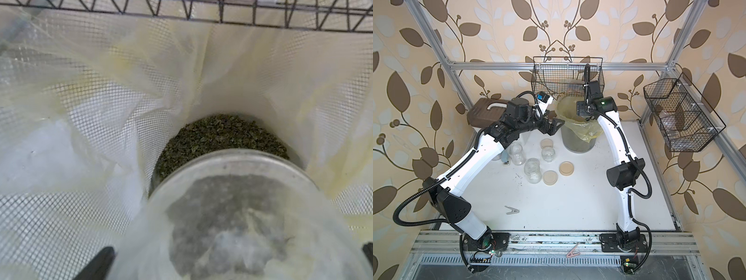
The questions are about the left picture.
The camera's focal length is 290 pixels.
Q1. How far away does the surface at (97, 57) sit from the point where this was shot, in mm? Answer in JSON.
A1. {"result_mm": 211}

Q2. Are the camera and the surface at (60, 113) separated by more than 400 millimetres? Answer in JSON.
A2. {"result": false}

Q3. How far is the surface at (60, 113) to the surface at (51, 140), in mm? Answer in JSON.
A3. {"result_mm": 19}

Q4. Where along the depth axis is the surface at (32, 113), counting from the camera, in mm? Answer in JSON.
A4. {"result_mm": 206}

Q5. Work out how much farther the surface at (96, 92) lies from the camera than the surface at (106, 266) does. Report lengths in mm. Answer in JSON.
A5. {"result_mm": 138}

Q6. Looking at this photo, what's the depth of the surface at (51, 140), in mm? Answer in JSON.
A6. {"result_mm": 227}

